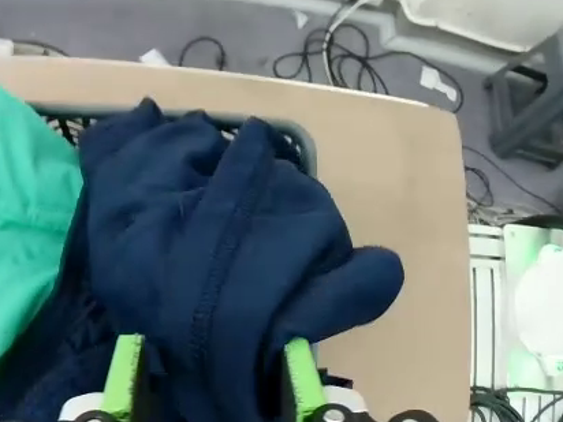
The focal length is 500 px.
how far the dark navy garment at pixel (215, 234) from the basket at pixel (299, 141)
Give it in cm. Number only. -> 16.3
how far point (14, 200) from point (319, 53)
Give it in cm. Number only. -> 145.4
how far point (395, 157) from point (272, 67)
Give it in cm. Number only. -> 113.2
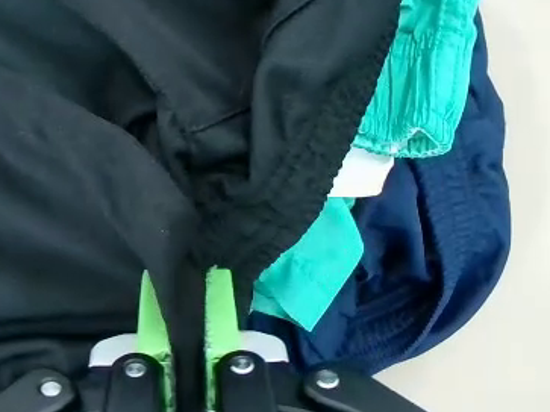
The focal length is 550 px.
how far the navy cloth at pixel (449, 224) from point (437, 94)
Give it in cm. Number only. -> 7.7
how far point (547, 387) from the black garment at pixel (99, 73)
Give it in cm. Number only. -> 30.9
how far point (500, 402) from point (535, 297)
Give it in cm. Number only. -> 6.5
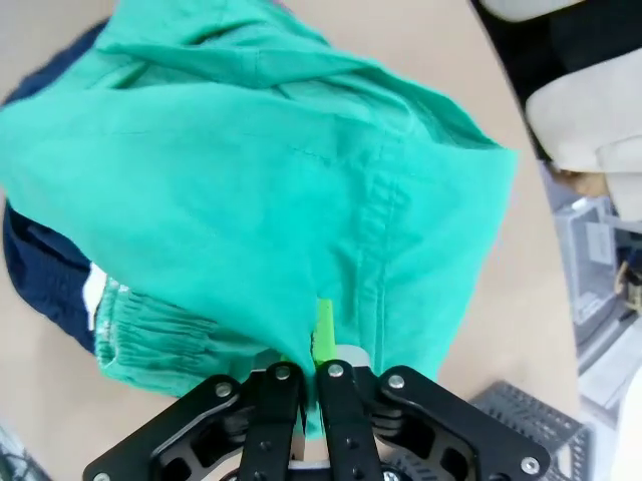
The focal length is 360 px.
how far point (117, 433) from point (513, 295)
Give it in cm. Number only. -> 39.6
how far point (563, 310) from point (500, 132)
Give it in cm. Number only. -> 21.6
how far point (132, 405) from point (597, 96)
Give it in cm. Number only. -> 57.8
